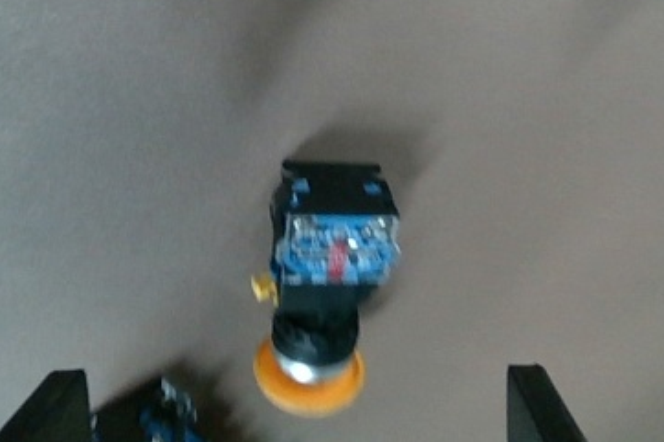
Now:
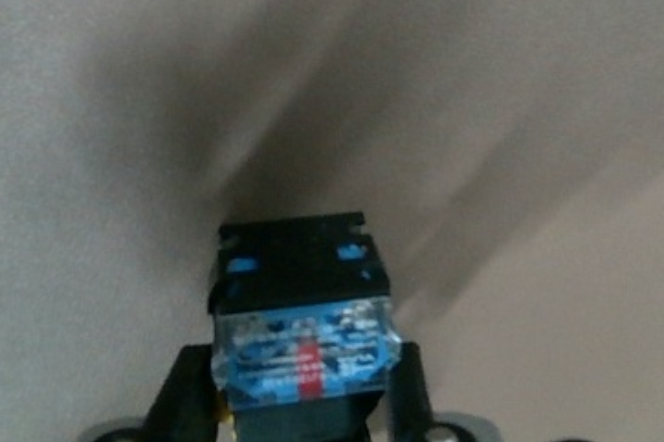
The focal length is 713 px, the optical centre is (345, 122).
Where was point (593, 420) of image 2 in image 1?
[528, 311]
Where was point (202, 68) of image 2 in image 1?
[243, 62]
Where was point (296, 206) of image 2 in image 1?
[307, 154]
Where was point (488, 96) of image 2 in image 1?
[439, 77]
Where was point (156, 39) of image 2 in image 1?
[212, 44]
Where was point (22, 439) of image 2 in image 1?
[115, 319]
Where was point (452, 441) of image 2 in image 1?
on the gripper
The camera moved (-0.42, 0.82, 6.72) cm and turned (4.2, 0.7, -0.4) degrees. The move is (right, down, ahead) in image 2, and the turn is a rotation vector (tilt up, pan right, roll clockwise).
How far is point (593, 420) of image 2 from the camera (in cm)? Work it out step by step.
In image 1: (528, 311)
Lens distortion: small
With the camera's turn undone = (528, 311) rotated by (-4.2, -0.7, 0.4) degrees = (521, 369)
Shift in x = 521 − 593 = -72 px
Pixels from centre = 521 − 345 = 176 px
Depth = (focal length × move right − pixels from centre × move ahead) ÷ shift = (713 × (-0.42) − 176 × 6.72) ÷ (-72) = (-299.46 − 1182.72) ÷ (-72) = -1482.18 ÷ (-72) = 20.6 cm
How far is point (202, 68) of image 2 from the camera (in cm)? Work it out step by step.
In image 1: (243, 62)
Lens distortion: small
With the camera's turn undone = (243, 62) rotated by (-4.2, -0.7, 0.4) degrees = (235, 114)
Shift in y = 114 − 68 = 46 px
Pixels from centre = 114 − 122 = -8 px
Depth = (focal length × move down − pixels from centre × move ahead) ÷ shift = (713 × 0.82 − (-8) × 6.72) ÷ 46 = (584.66 − (-53.76)) ÷ 46 = 638.42 ÷ 46 = 13.9 cm
